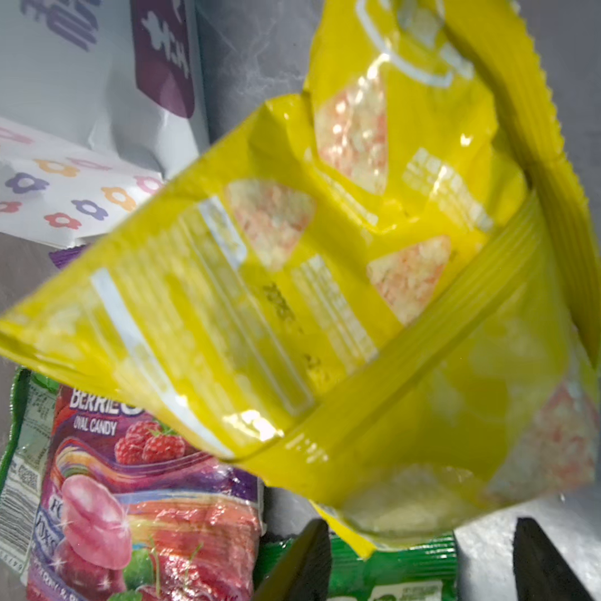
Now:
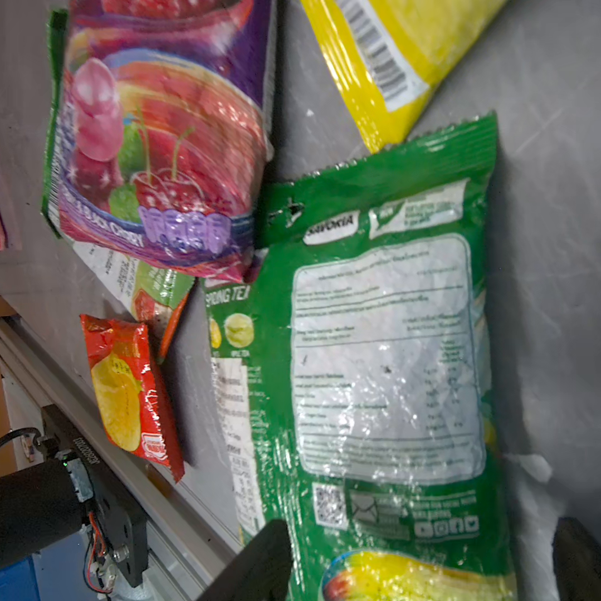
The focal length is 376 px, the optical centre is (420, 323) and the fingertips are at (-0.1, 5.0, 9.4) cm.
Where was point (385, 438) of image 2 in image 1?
out of view
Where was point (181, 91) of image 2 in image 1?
[191, 517]
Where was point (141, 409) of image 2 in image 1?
out of view
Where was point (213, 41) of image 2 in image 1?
[216, 469]
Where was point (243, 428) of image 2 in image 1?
out of view
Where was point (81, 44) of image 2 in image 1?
[78, 460]
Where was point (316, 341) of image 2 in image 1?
out of view
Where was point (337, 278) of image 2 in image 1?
out of view
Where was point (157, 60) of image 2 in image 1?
[169, 498]
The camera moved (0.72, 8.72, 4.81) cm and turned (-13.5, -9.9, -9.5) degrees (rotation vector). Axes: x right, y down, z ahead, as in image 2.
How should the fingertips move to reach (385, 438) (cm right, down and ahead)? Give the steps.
Same point in image 1: out of view, so can't triangulate
Depth: about 10.4 cm
Right of the camera: about -1.0 cm
Down from the camera: about 3.0 cm
Offset = (right, down, depth) - fingertips = (-1.0, 3.0, 10.4) - (-0.1, 5.0, 9.4) = (-0.9, -2.0, 1.0) cm
Would the fingertips close on that exact spot? no
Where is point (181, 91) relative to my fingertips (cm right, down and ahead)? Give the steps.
Same point in image 1: (191, 517)
Lens distortion: small, but non-square pixels can throw off triangulation
Depth: about 12.0 cm
Right of the camera: about -7.6 cm
Down from the camera: about -7.0 cm
Offset = (right, down, depth) - fingertips = (-7.6, -7.0, 12.0) - (-0.1, 5.0, 9.4) = (-7.5, -12.0, 2.6) cm
Would the fingertips close on that exact spot? no
